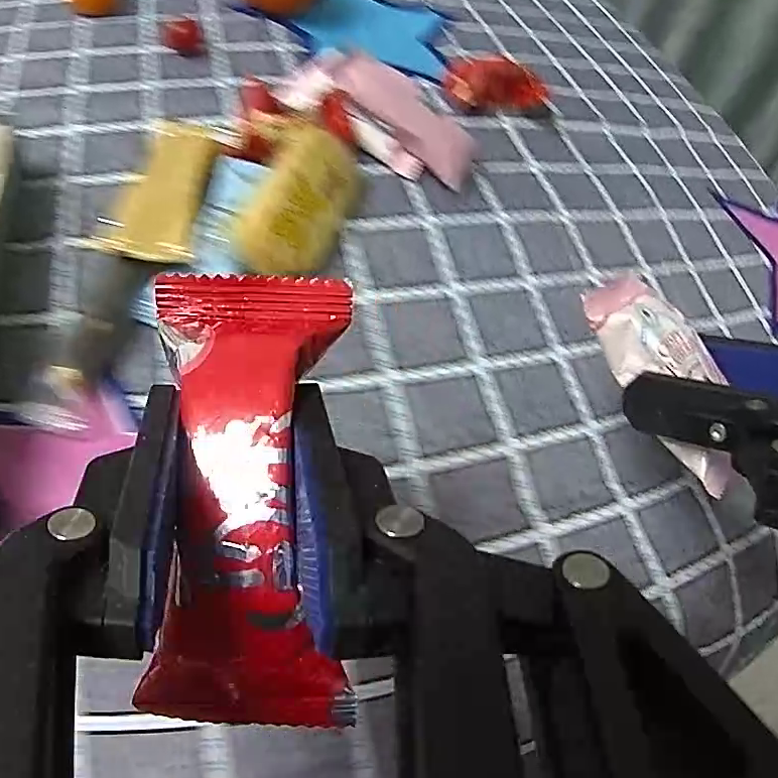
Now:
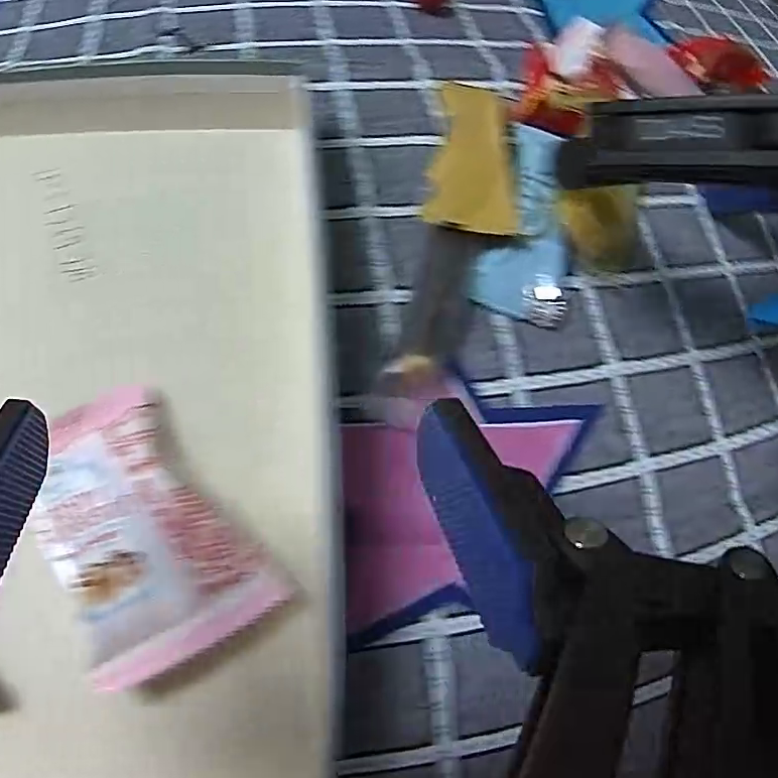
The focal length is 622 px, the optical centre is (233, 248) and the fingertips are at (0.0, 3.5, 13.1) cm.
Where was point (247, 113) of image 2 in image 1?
out of view
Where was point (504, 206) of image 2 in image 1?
[179, 234]
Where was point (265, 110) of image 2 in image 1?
out of view
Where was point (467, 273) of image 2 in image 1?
[136, 296]
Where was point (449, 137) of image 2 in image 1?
[148, 173]
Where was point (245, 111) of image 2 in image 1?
out of view
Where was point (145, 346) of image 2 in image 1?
out of view
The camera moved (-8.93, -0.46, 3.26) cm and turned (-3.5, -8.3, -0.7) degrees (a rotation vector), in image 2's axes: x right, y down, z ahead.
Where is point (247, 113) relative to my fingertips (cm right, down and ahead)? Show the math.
In image 1: out of view, so can't triangulate
Estimated depth ≈ 26.2 cm
Right of the camera = (x - centre x) * depth / focal length = (247 - 233) * 26.2 / 622 = 0.6 cm
Down from the camera = (y - centre y) * depth / focal length = (113 - 248) * 26.2 / 622 = -5.7 cm
From the fingertips = (right, down, depth) - fingertips = (0.6, -5.7, 26.2) - (0.0, 3.5, 13.1) = (0.6, -9.2, 13.1) cm
If I closed now, would that point be between the fingertips? no
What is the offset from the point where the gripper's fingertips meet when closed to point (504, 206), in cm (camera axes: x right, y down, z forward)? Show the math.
In image 1: (179, 234)
Lens distortion: too large to triangulate
Estimated depth ≈ 22.0 cm
Right of the camera ≈ 10.3 cm
Down from the camera ≈ -1.6 cm
From the fingertips = (right, down, depth) - fingertips = (10.3, -1.6, 22.0) - (0.0, 3.5, 13.1) = (10.3, -5.1, 8.9) cm
If I closed now, would that point be between the fingertips? no
